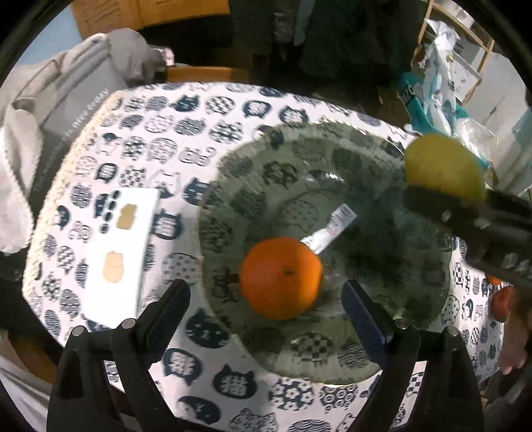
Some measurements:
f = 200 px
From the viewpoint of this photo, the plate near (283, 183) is 8.8 inches away.
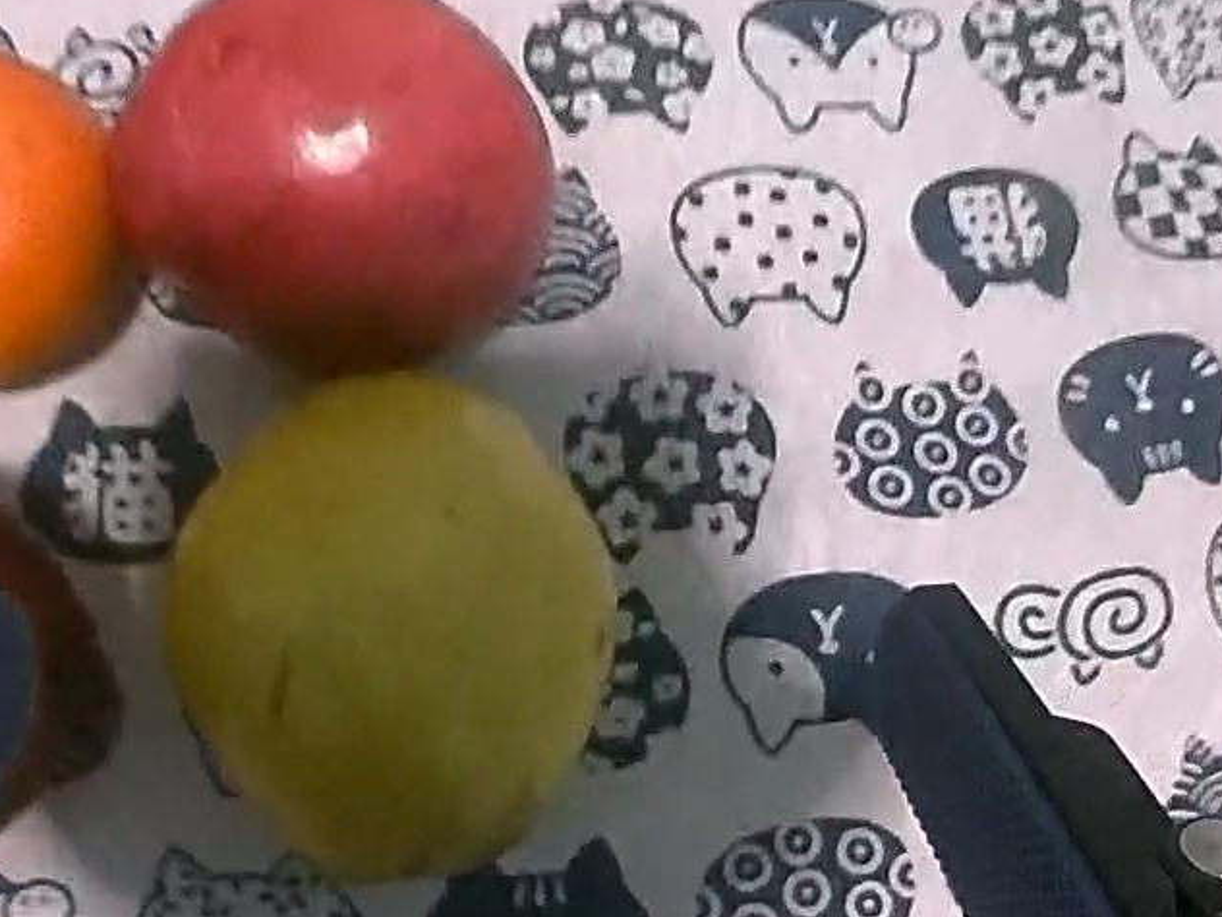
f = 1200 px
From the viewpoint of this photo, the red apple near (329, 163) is 6.9 inches away.
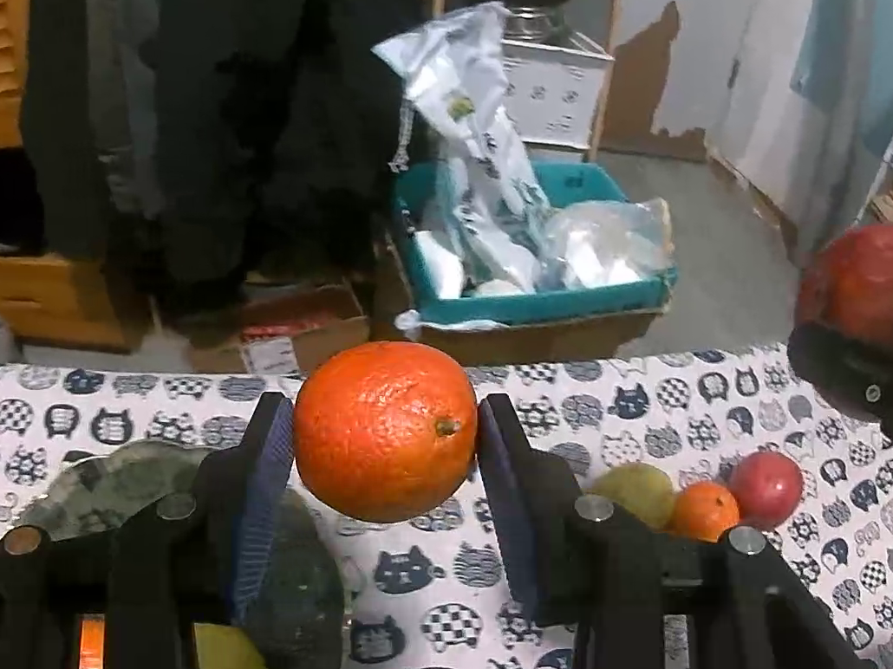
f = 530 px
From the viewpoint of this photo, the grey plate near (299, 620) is 11.4 inches away.
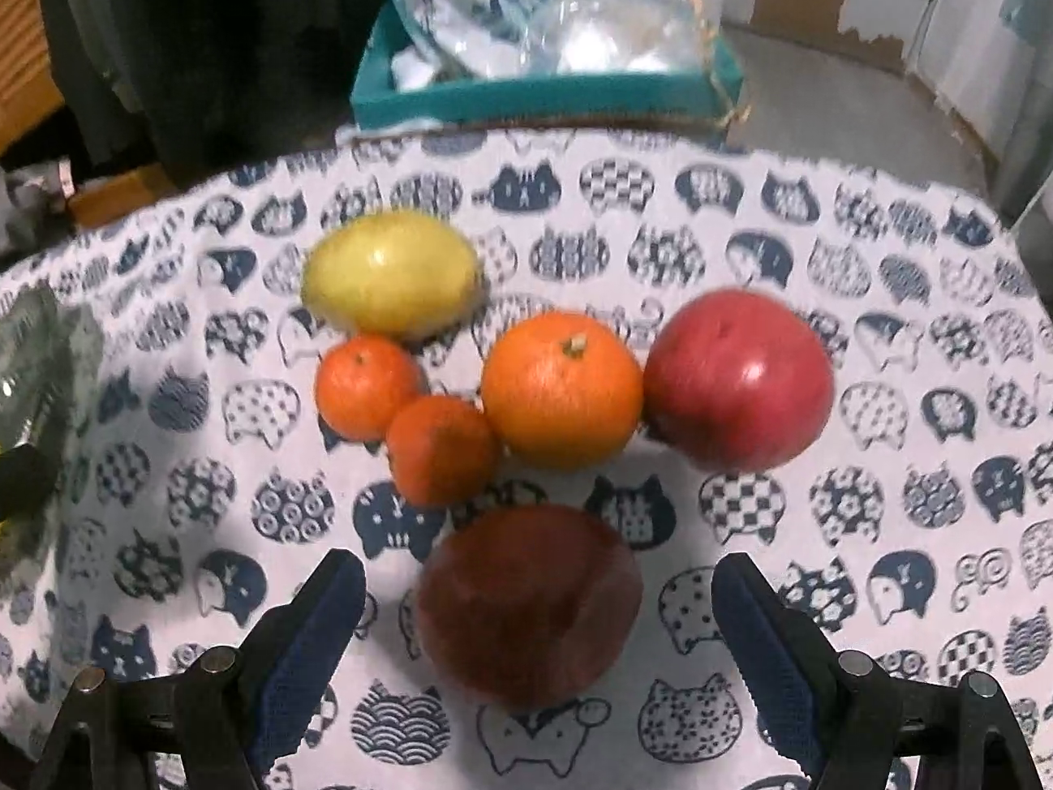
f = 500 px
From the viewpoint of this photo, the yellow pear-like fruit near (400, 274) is 7.4 inches away.
